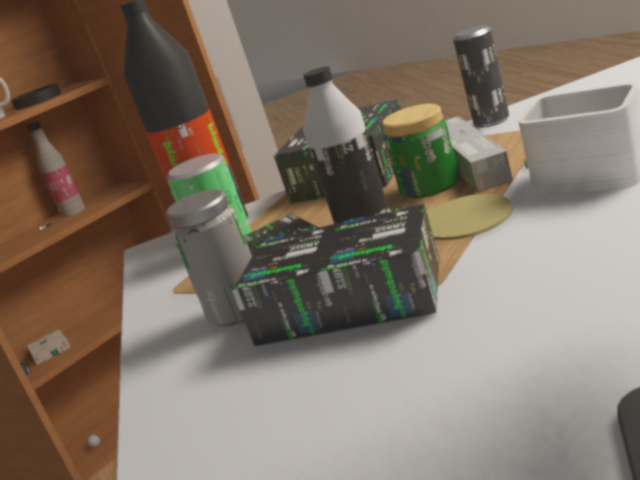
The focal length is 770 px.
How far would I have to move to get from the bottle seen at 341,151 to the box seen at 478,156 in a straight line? 16.5cm
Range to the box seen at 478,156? 87.5cm
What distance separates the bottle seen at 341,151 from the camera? 82.5cm
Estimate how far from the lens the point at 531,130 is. 79.6cm
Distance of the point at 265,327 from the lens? 69.7cm
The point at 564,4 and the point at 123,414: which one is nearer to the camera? the point at 123,414
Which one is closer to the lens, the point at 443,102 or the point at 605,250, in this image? the point at 605,250
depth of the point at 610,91 82.1cm
